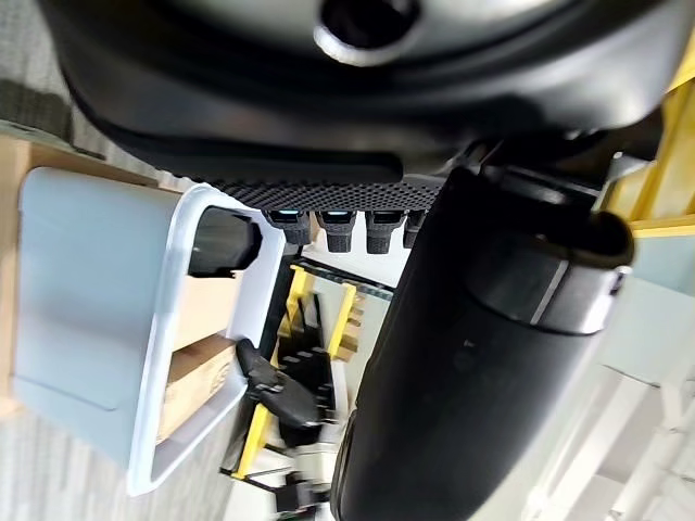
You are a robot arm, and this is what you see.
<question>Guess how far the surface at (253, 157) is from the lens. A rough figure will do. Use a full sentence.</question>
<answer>The distance from the camera to the surface at (253, 157) is 6 centimetres.</answer>
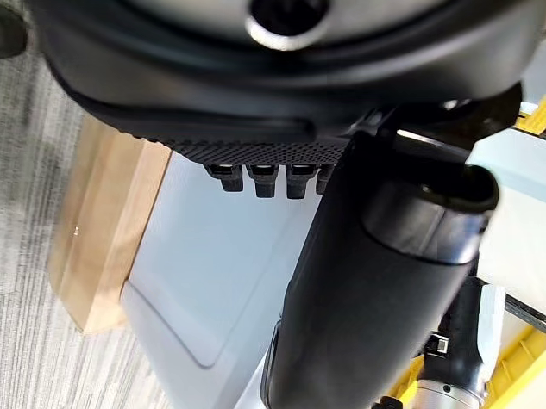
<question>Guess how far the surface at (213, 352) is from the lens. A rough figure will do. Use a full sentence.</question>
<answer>The distance from the camera to the surface at (213, 352) is 30 centimetres.</answer>
